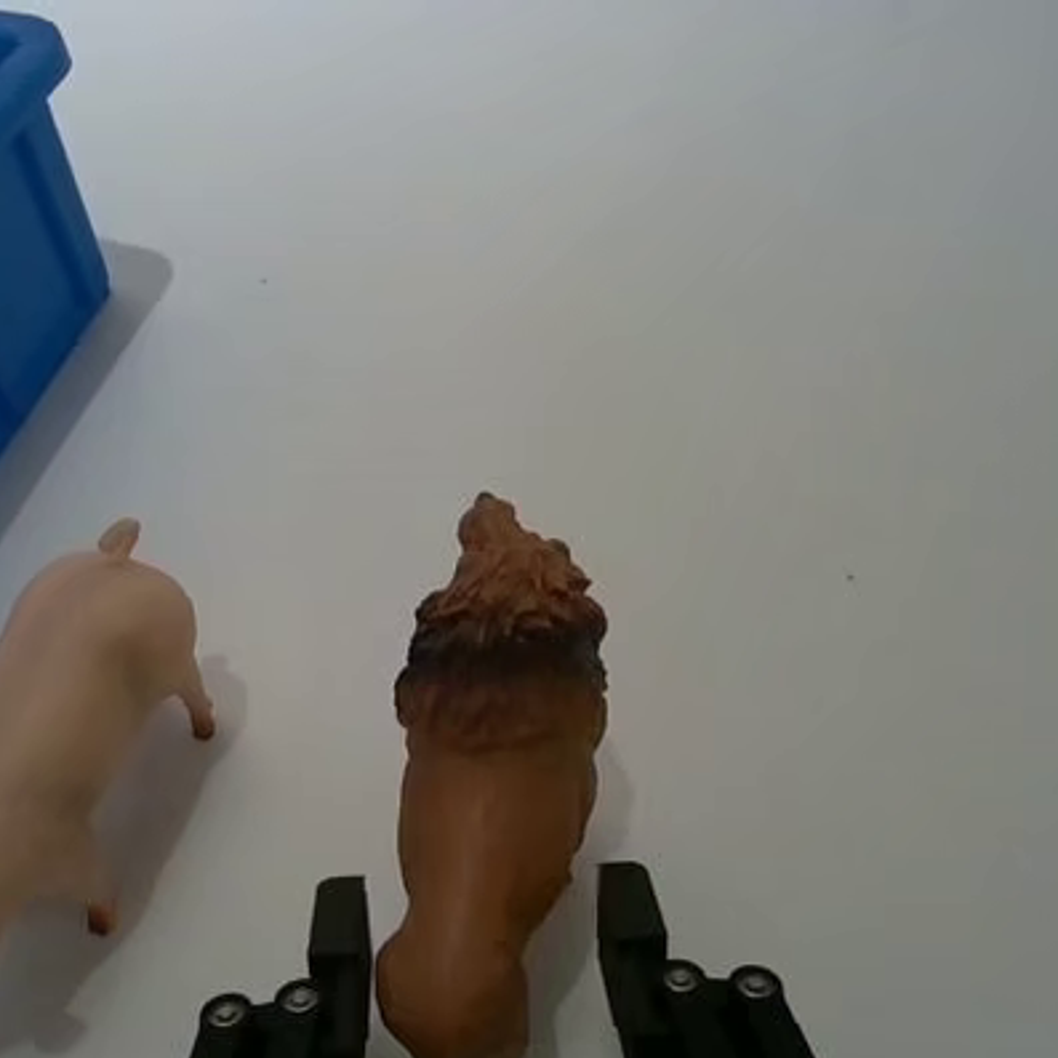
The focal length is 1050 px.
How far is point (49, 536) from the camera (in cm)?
26.0
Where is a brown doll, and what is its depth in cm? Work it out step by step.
Position in the image: (502, 680)
Endpoints: (401, 806), (587, 818)
Apparent span = sqrt((587 - 401)^2 + (818 - 806)^2) = 186 px
True span ≈ 3.0 cm
Depth = focal length * true span / apparent span = 1050 * 3.0 / 186 = 16.9 cm
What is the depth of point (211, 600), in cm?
24.6
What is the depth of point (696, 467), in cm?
26.1
